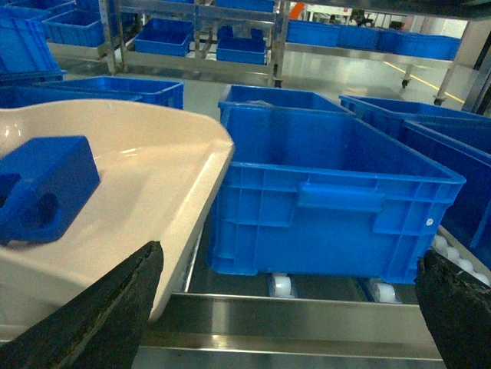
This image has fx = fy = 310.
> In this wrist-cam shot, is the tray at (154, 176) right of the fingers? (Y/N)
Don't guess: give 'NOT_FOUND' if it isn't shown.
N
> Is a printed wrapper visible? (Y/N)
N
